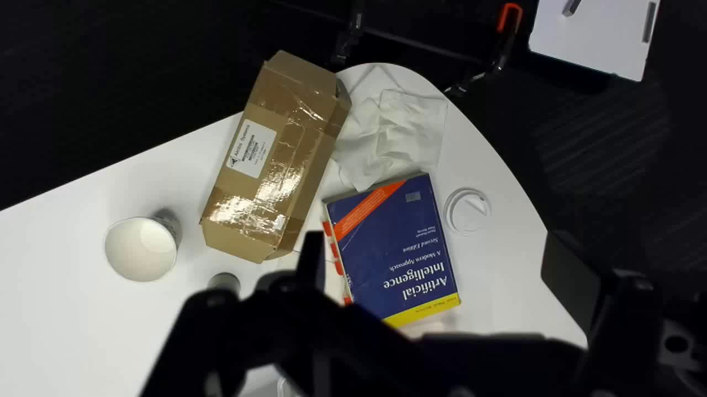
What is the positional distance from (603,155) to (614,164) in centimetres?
6.6

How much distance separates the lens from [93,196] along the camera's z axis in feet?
1.99

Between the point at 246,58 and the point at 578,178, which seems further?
the point at 578,178

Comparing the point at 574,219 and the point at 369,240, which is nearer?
the point at 369,240

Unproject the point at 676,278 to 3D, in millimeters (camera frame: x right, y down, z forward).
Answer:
(1456, 358, 1847)

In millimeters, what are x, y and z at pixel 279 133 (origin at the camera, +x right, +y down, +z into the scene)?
(-117, -101, 611)

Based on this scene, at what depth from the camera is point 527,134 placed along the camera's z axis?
161.5cm

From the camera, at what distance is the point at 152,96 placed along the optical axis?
4.286ft

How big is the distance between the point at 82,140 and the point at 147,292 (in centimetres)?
89.7

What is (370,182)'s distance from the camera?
0.68m

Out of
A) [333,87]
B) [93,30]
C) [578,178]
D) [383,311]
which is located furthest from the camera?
[578,178]

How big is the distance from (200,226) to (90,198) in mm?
161

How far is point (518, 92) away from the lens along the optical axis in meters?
1.59

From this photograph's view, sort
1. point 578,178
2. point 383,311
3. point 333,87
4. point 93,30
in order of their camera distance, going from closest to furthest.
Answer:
1. point 333,87
2. point 383,311
3. point 93,30
4. point 578,178

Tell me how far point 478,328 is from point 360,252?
29.5 cm

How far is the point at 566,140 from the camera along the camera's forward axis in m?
1.65

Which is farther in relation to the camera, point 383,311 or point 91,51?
point 91,51

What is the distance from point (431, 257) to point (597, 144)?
4.478 feet

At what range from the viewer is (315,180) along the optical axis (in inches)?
25.53

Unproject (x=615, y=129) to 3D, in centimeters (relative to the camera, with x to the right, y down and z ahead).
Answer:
(107.9, -29.7, 169.4)

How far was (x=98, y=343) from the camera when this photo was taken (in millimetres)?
637

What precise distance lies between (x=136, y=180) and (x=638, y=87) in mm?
1904

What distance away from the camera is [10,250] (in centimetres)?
59.5
